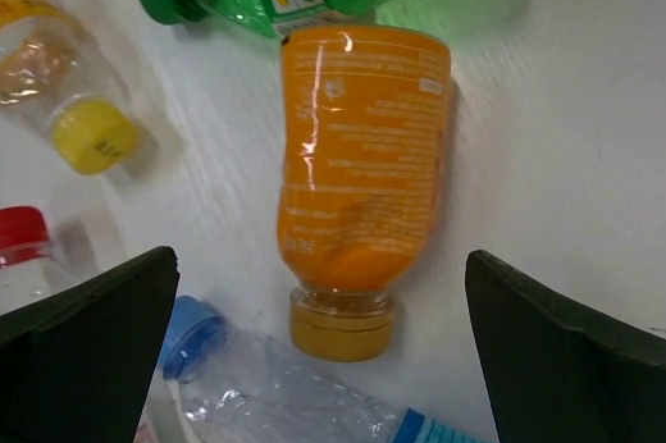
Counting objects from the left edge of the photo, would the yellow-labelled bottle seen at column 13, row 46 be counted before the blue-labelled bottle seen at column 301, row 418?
yes
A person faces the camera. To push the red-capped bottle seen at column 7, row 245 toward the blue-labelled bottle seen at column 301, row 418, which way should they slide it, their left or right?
left
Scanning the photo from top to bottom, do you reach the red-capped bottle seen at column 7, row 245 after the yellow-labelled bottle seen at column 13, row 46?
yes
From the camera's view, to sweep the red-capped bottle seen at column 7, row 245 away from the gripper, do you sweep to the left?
yes
